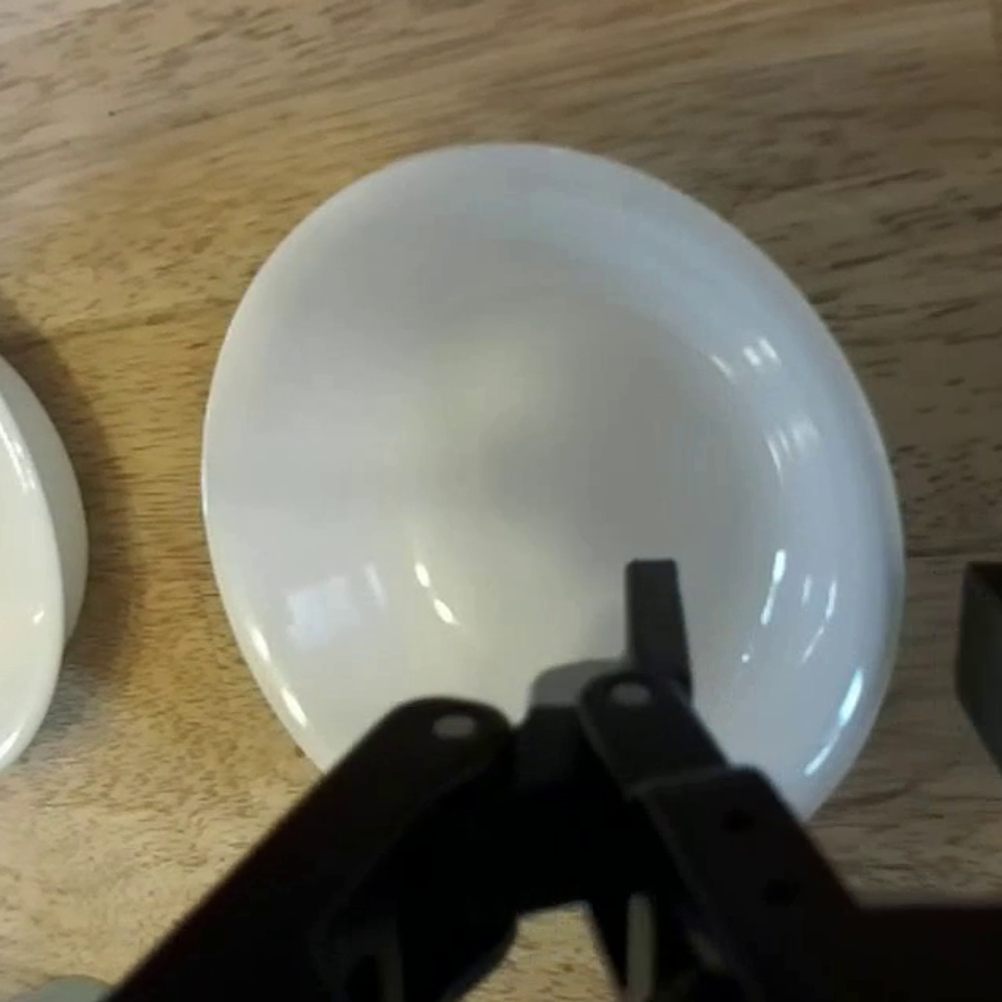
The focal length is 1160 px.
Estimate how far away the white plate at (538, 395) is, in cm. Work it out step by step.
True size ~ 12.7 cm
Edges: (204, 434), (894, 502)
Apparent size = sqrt((894 - 204)**2 + (502 - 434)**2) = 693 px
Distance = focal length * true size / apparent size = 1160 * 12.7 / 693 = 21.3 cm
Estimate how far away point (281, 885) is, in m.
0.095
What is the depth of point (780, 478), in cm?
19.9
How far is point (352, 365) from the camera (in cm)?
21.7
